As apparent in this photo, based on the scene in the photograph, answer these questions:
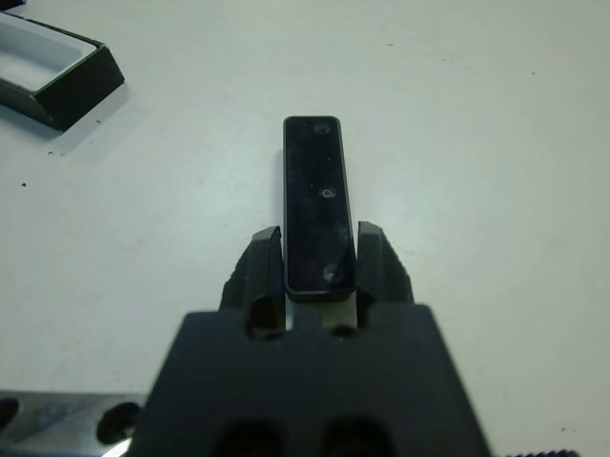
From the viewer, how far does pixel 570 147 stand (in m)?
0.16

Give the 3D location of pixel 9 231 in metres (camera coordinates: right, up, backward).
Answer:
(-0.134, 0.005, -0.120)

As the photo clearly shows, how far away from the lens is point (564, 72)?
189 millimetres

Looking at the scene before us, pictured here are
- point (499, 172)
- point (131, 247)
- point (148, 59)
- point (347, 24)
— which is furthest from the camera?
point (347, 24)

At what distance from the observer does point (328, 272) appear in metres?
0.10

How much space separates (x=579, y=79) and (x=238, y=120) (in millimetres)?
230

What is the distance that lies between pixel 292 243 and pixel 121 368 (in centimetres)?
7.6

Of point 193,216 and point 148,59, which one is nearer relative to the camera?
point 193,216

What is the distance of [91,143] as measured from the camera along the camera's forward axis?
0.14 meters

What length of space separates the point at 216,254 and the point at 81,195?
0.07 m

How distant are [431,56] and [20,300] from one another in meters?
0.26

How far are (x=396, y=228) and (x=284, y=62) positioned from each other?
0.423ft

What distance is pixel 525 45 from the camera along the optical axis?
200mm

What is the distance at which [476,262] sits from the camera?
12.5cm

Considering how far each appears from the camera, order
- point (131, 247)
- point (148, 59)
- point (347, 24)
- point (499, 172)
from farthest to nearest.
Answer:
point (347, 24)
point (148, 59)
point (499, 172)
point (131, 247)

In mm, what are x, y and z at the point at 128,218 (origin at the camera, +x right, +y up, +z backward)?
(-83, 11, -126)

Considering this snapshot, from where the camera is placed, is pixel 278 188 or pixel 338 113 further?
pixel 338 113

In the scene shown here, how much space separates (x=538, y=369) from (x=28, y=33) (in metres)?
0.31

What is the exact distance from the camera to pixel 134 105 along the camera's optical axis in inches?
6.08

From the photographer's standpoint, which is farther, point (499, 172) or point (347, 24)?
point (347, 24)

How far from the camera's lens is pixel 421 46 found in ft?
0.62

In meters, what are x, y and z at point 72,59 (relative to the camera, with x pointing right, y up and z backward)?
(-0.132, 0.101, -0.149)

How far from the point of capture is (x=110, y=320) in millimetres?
107
